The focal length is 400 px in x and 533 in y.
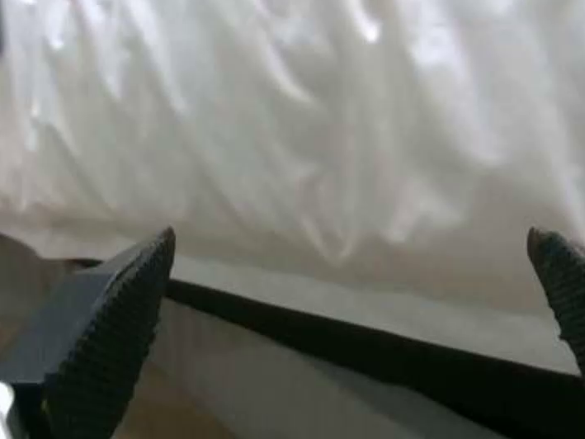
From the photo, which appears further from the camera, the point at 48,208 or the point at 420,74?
the point at 48,208

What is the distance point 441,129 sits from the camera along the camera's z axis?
1.028 ft

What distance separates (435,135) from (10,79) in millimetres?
441

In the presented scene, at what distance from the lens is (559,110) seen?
275mm

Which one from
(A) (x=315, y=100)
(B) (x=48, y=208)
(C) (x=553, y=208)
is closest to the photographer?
(C) (x=553, y=208)

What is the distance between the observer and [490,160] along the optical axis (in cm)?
29.9

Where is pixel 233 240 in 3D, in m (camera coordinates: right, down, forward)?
(-0.060, 0.016, 0.417)

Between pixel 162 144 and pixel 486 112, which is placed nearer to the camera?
pixel 486 112

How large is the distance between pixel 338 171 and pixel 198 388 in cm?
40.8

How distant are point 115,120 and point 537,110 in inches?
14.57

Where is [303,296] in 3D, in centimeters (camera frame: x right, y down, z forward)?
(1.2, 6.1, 43.2)

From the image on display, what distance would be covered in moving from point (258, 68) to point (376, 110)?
109mm

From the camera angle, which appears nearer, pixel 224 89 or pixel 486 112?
pixel 486 112

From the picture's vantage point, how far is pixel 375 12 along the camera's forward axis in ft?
1.071

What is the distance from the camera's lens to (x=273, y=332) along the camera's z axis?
0.530 m

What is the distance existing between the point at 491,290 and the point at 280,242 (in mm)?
194

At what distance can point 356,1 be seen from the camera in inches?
13.06

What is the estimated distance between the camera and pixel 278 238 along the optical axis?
15.66 inches

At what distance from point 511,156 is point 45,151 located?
448 mm

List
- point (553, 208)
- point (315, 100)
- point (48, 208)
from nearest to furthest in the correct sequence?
point (553, 208) → point (315, 100) → point (48, 208)

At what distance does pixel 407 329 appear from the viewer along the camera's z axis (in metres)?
0.394

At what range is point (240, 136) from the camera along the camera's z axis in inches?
14.94

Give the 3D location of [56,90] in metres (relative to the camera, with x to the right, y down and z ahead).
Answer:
(-0.238, -0.098, 0.424)
